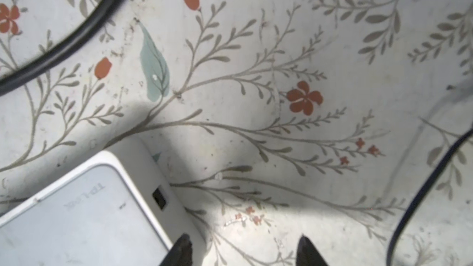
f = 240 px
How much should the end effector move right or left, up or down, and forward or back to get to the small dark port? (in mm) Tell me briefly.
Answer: I'd say 37 millimetres to the left, 10 millimetres up and 18 millimetres forward.
